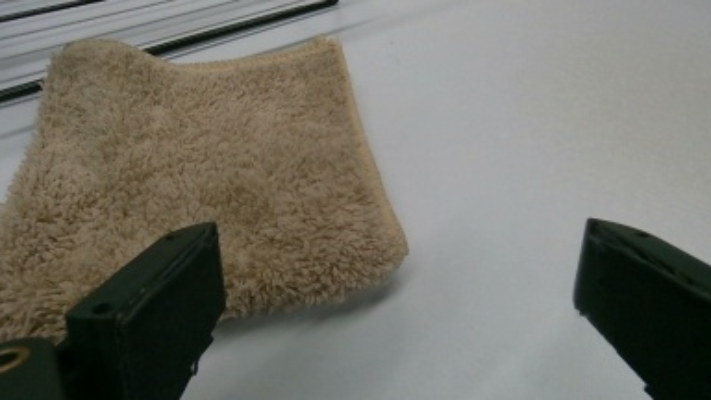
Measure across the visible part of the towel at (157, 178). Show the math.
Actual span ≈ 12.0 cm
Edges: (5, 198), (371, 152)
Span in the image = √((371 − 5)² + (198 − 152)²) = 369 px
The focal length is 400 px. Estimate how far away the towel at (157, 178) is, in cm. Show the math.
Distance from the camera = focal length × actual span ÷ span in the image = 400 × 12.0 ÷ 369 = 13.0 cm
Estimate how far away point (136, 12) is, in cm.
23.1
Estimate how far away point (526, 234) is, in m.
0.162
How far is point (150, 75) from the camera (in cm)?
16.0
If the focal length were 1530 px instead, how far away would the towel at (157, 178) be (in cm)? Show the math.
Distance from the camera = focal length × actual span ÷ span in the image = 1530 × 12.0 ÷ 369 = 49.8 cm
